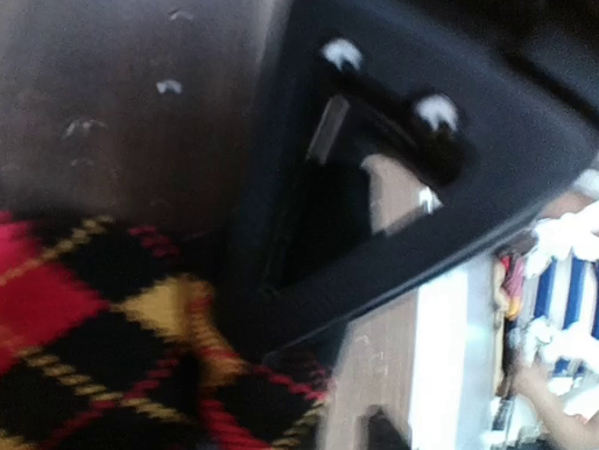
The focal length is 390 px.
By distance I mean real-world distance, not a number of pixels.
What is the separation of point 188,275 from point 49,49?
0.057 metres

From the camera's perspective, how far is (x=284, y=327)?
7.4 centimetres

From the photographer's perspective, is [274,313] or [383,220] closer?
[274,313]

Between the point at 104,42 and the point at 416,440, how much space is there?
10.98 inches

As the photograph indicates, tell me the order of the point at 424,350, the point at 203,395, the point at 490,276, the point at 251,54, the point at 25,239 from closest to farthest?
the point at 25,239 < the point at 203,395 < the point at 251,54 < the point at 424,350 < the point at 490,276

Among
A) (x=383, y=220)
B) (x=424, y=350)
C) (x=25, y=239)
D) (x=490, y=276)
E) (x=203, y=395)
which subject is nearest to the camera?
(x=25, y=239)

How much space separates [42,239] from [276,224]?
0.045m

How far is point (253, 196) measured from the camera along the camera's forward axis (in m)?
0.077

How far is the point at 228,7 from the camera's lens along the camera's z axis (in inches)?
4.23

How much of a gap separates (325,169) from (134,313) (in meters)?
0.051

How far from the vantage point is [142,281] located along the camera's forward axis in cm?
7.5

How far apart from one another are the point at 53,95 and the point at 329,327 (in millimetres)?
70

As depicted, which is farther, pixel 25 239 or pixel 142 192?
pixel 142 192

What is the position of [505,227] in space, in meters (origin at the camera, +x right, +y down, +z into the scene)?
(0.030, 0.000, 0.051)

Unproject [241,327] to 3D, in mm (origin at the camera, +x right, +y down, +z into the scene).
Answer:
(-12, 21, 79)

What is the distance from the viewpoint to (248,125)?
0.114m

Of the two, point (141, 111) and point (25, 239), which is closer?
point (25, 239)

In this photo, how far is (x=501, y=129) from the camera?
4.9 cm

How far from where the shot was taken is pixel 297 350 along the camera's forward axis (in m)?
0.081

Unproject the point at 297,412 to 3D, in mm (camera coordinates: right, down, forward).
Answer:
(0, 40, 78)

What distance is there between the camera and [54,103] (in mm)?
65

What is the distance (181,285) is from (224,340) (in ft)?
0.050

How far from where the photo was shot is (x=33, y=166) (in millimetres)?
62
